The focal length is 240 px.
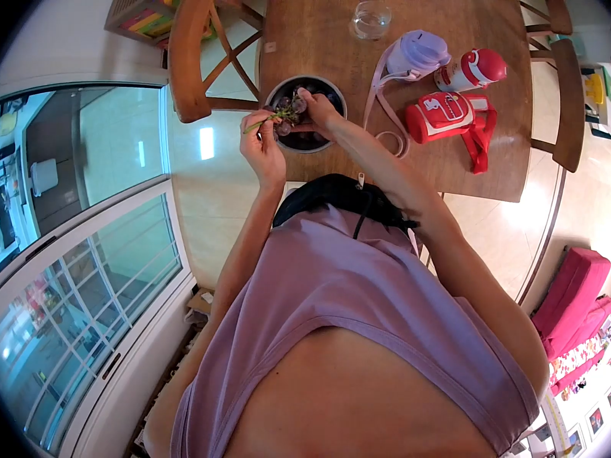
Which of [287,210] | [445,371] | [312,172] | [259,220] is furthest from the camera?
[312,172]

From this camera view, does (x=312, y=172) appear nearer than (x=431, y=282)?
No

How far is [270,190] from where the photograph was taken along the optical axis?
1.155ft

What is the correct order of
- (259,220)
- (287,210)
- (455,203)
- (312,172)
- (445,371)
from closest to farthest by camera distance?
(445,371) → (259,220) → (287,210) → (312,172) → (455,203)

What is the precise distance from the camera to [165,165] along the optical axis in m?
1.343

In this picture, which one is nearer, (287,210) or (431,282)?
(431,282)

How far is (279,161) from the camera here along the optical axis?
0.342 metres

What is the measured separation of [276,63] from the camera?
47.8 cm

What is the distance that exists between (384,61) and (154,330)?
165.8 cm

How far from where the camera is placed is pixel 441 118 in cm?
39.0

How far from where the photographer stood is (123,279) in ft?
5.888

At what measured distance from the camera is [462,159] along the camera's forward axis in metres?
0.501

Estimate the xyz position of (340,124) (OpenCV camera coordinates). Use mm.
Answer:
(54, -166, 346)

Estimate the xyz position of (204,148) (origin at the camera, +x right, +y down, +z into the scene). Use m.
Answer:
(-1.458, -1.145, 3.020)

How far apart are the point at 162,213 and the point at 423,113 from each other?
155.9 centimetres

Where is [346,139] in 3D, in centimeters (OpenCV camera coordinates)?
(6.5, -14.5, 35.7)

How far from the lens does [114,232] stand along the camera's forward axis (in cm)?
119.7

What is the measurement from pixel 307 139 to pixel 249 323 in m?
0.426

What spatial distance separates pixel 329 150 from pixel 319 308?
425mm

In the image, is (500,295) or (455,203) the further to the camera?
(455,203)

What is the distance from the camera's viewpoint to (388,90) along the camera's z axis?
46.3cm

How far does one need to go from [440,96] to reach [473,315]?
0.447m

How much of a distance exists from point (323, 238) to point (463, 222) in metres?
1.296
